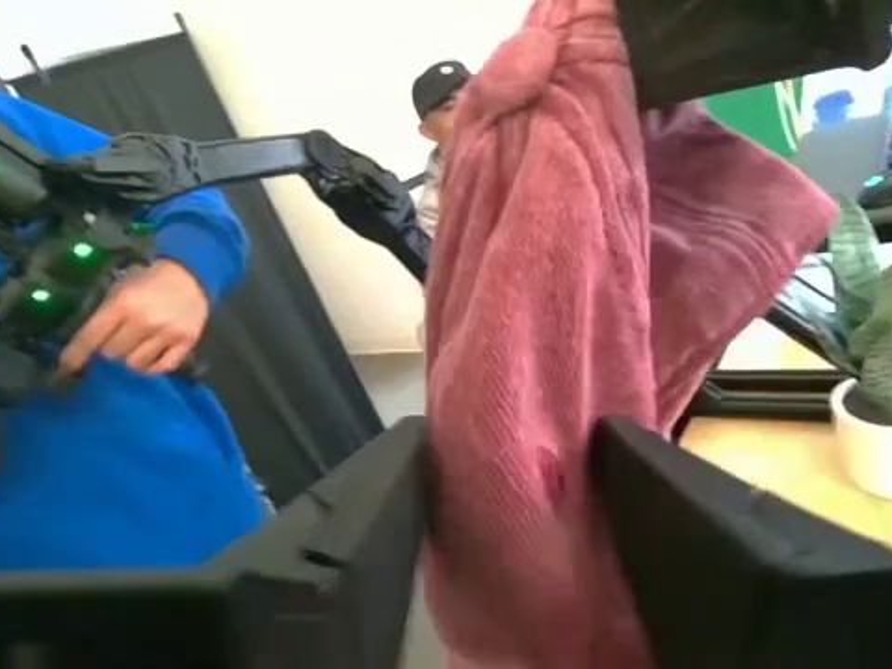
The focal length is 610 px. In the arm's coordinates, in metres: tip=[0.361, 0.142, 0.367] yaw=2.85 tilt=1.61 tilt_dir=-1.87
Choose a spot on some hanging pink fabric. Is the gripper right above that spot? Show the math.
Hanging pink fabric: pixel (537, 354)
Spot straight below the gripper: (520, 437)
Gap right in the image ≈ 0.008 m
Gap up in the image ≈ 0.000 m
Image right, in the arm's axes = (cos(yaw), sin(yaw)) = (cos(2.85), sin(2.85)) = (-0.958, 0.287)
Image up, in the arm's axes = (-sin(yaw), cos(yaw)) = (-0.287, -0.958)
Move = gap right * image right + gap up * image up = 0.008 * (-0.958, 0.287) + 0.000 * (-0.287, -0.958) = (-0.008, 0.002) m
Goal = tip + move = (0.361, 0.142) + (-0.008, 0.002) = (0.353, 0.144) m
Distance to move = sqrt((-0.008)^2 + 0.002^2) = 0.008 m
Lined up (within 0.02 m)? 0.008 < 0.02, so yes
